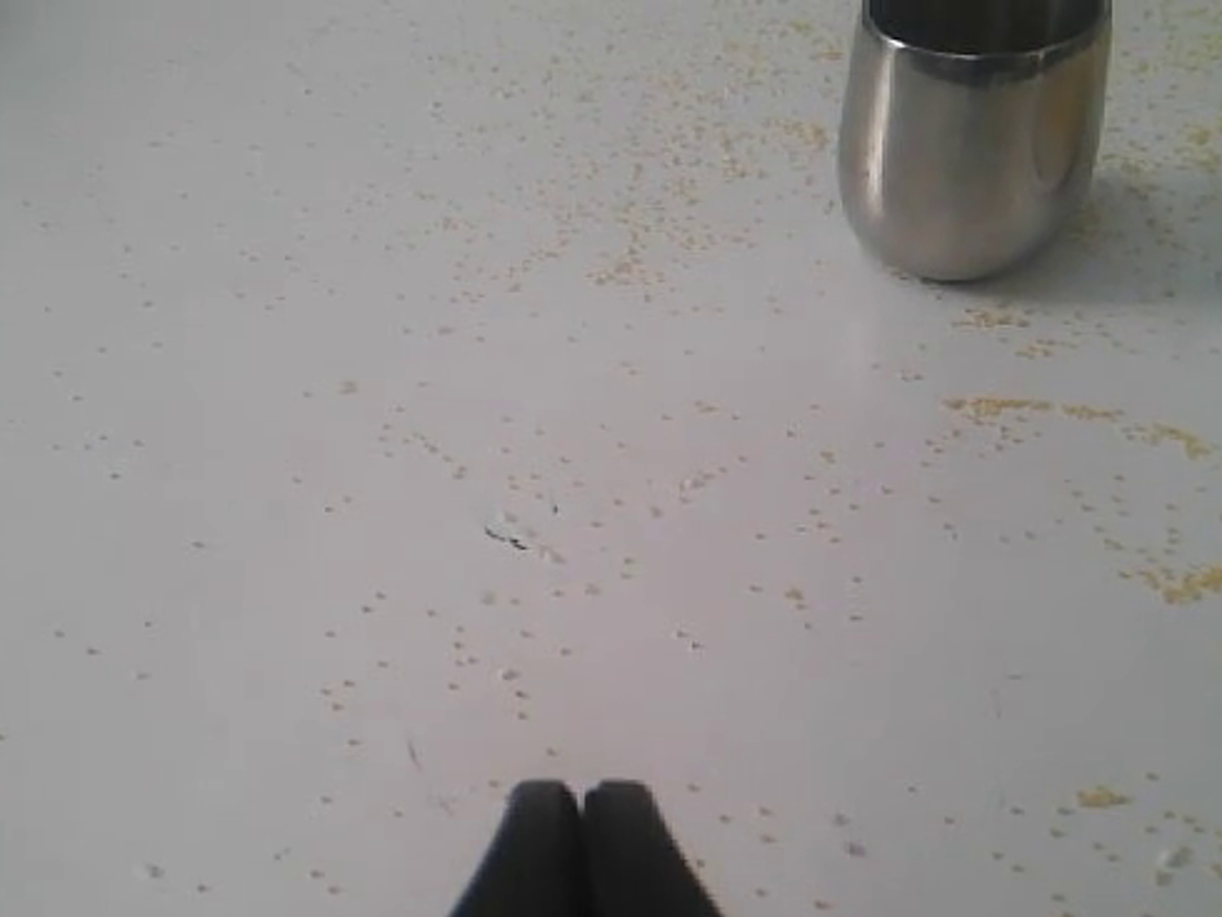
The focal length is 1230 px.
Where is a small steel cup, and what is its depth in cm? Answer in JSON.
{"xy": [973, 106], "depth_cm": 33.5}
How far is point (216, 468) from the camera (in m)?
0.359
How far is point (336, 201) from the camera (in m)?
0.458
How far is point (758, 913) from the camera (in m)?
0.247
